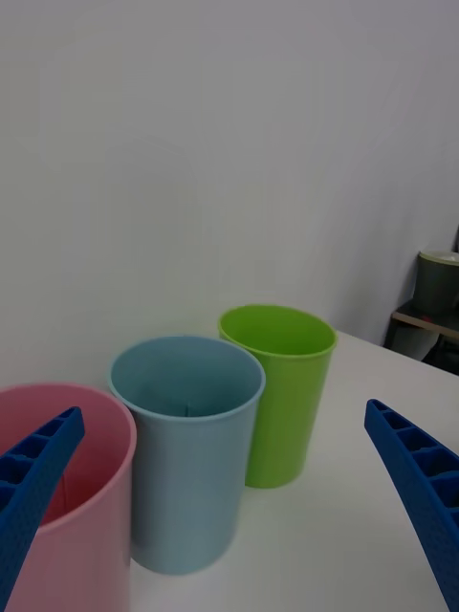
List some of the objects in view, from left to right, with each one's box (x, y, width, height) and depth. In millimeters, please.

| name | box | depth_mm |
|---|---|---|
| pink plastic bin | [0, 383, 137, 229] | 255 |
| light blue plastic bin | [109, 336, 156, 239] | 492 |
| green plastic bin | [219, 304, 118, 184] | 600 |
| dark gray bucket | [413, 251, 46, 64] | 1589 |

